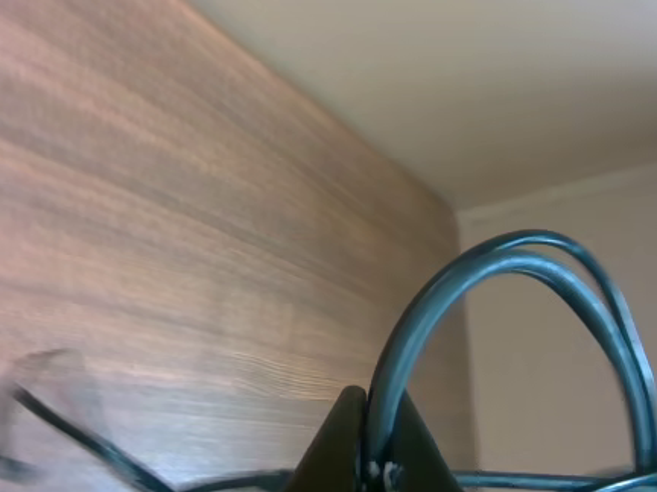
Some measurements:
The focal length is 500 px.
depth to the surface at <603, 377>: 76 cm
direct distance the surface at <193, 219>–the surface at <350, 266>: 25 cm
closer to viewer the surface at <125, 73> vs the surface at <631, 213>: the surface at <125, 73>
